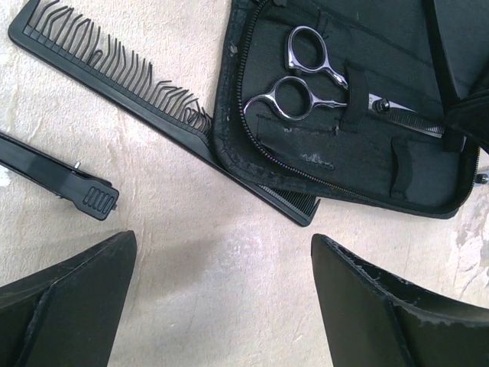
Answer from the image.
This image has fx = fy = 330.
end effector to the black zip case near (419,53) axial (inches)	5.4
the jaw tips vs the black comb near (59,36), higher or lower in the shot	lower
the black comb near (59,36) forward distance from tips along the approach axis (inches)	2.2
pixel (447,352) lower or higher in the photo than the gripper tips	lower
